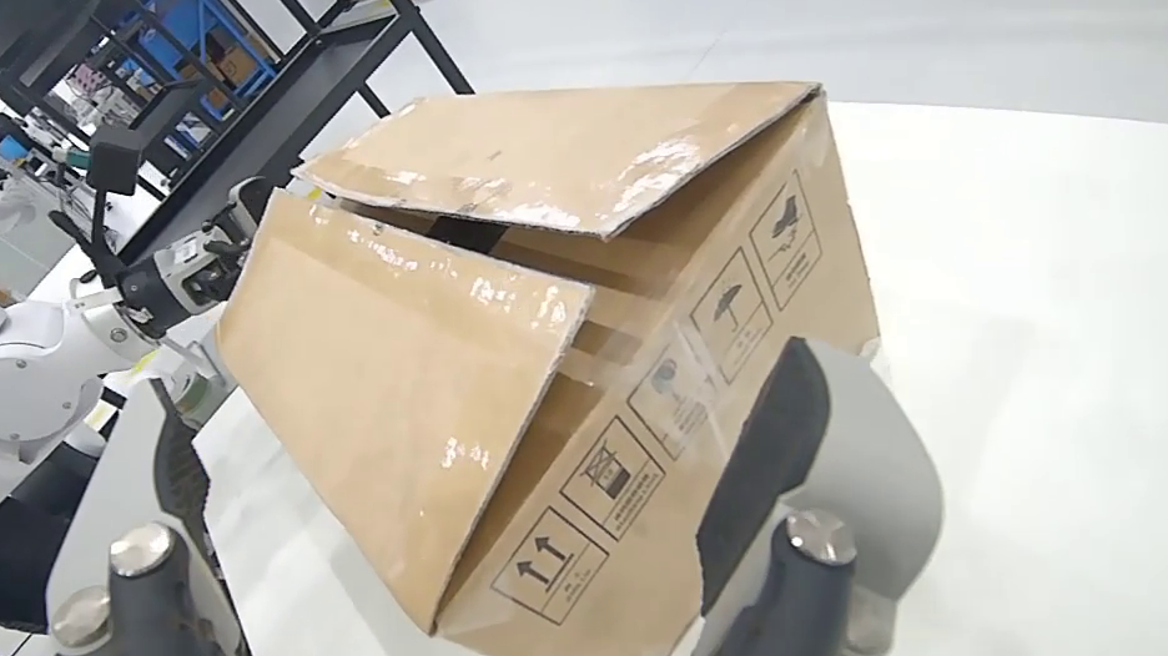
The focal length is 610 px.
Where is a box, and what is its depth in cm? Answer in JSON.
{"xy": [518, 417], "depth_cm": 18.6}
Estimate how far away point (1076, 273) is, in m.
0.276
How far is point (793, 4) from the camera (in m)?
1.593
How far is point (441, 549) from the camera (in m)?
0.193
